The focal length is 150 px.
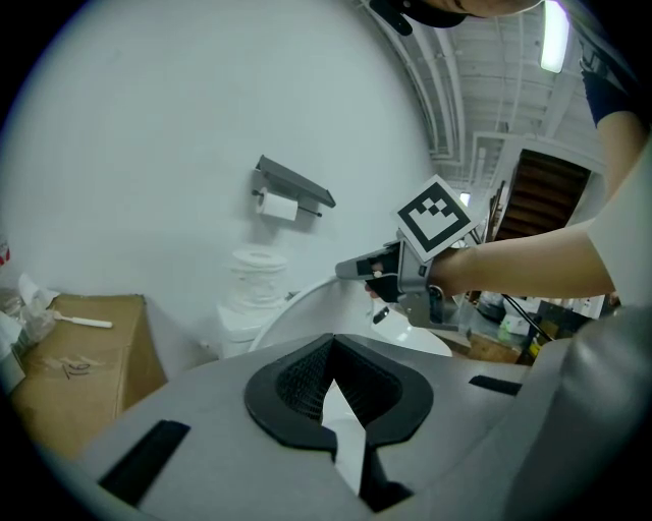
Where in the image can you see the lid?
(295, 315)

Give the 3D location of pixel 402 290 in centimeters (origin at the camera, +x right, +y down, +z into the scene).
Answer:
(7.8, 3.2, 15.3)

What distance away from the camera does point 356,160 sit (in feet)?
2.249

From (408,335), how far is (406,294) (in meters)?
0.762

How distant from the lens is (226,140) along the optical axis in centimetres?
30.0

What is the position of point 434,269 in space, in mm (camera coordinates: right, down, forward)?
(124, 10, 160)

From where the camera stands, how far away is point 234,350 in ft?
0.673

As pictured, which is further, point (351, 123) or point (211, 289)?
point (351, 123)

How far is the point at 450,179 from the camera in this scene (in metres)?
2.365

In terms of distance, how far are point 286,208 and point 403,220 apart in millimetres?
366

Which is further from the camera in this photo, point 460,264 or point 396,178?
point 396,178

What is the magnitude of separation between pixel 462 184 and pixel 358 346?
12.444 ft

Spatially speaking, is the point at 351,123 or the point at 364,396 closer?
the point at 364,396

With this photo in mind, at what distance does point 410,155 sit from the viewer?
46.52 inches

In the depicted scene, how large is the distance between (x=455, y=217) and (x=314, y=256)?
0.575 m

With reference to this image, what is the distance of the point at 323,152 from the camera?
53.7 cm

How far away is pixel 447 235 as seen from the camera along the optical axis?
0.390ft

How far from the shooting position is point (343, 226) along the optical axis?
2.471 feet
